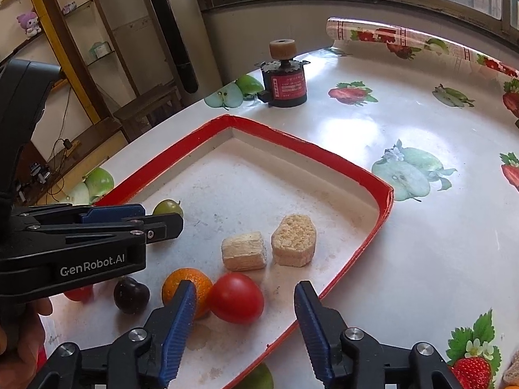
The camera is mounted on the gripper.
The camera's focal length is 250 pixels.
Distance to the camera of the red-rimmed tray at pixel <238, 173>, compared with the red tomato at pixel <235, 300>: farther.
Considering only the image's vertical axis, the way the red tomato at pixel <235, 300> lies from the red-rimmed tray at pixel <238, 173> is down.
